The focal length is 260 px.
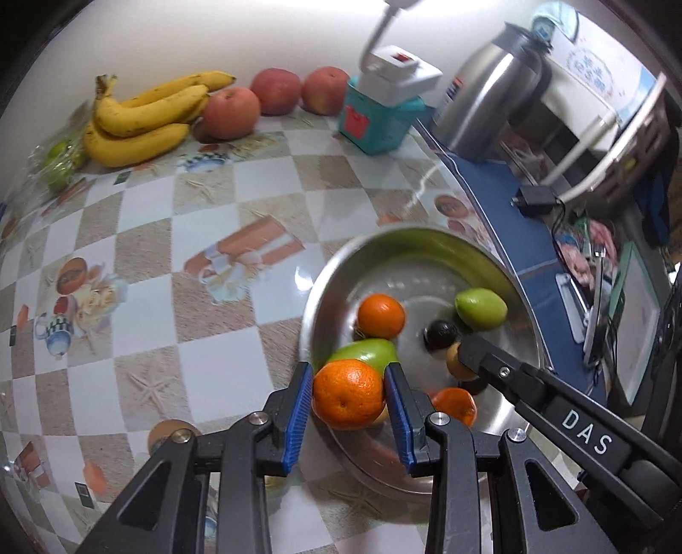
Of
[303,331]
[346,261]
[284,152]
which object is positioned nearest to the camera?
[303,331]

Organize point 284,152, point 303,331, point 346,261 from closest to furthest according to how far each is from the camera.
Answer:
point 303,331, point 346,261, point 284,152

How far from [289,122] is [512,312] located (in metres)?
0.37

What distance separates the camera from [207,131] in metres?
0.24

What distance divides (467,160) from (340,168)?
0.25 m

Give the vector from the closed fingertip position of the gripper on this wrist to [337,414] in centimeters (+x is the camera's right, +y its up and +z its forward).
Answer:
(-0.3, -1.6, -2.2)

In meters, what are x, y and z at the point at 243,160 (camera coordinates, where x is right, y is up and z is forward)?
(-0.114, 0.157, 0.247)

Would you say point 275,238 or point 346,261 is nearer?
point 346,261

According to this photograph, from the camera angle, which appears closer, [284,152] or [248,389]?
[248,389]

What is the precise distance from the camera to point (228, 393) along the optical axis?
6.63 inches

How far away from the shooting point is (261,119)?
287 millimetres

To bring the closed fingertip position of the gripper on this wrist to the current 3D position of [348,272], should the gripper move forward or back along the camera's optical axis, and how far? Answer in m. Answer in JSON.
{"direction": "forward", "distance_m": 0.072}

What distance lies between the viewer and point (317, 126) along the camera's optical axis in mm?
301

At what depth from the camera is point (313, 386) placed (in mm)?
115

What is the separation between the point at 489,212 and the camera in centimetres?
32.0

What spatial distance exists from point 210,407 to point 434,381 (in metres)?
0.18

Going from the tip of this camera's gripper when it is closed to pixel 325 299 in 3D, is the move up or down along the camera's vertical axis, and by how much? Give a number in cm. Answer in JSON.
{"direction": "up", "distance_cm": 3.5}

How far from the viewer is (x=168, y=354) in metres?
0.17

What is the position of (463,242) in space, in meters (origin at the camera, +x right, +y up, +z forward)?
(0.116, 0.056, 0.235)

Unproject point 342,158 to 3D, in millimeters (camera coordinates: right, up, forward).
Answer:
(-3, 171, 283)

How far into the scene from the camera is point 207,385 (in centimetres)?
16.6

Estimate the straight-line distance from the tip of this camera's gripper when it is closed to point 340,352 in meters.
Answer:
0.04

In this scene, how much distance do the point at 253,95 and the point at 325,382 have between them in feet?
1.04

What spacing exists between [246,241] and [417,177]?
228mm

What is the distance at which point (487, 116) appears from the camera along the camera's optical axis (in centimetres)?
29.0

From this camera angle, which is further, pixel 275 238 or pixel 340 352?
pixel 275 238

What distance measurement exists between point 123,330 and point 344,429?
0.19 meters
